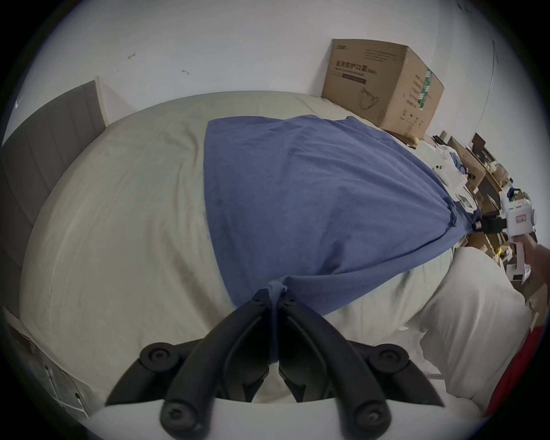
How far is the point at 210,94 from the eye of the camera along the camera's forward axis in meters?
0.68

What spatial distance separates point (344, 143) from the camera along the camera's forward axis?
0.32 metres

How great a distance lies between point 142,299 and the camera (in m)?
0.11

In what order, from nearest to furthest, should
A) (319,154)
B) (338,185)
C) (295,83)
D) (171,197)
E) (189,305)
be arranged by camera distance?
(189,305)
(171,197)
(338,185)
(319,154)
(295,83)

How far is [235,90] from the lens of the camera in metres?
0.78

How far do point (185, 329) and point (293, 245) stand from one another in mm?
132

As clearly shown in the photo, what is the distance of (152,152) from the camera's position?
0.860 feet

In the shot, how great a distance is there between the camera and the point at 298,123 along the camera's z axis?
36.3cm

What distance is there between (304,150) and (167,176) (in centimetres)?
24.2

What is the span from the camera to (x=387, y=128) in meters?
0.62

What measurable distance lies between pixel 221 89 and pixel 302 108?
59.9 centimetres

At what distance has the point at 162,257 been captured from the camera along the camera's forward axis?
142mm

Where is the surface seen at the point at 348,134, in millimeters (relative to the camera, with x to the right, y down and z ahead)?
(195, -231, 369)

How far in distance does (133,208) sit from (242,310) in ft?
0.71

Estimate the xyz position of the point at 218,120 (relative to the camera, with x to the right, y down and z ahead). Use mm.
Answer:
(-151, -268, 366)

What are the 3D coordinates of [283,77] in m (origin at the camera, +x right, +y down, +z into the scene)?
(0.051, -0.937, 0.795)

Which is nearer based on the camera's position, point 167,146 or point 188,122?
point 167,146

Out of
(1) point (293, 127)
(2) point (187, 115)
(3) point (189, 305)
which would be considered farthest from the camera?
(2) point (187, 115)

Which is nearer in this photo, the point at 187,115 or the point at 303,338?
the point at 303,338

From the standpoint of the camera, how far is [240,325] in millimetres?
65

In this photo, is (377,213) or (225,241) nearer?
(225,241)

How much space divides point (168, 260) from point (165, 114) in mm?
644

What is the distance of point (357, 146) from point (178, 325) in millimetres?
440
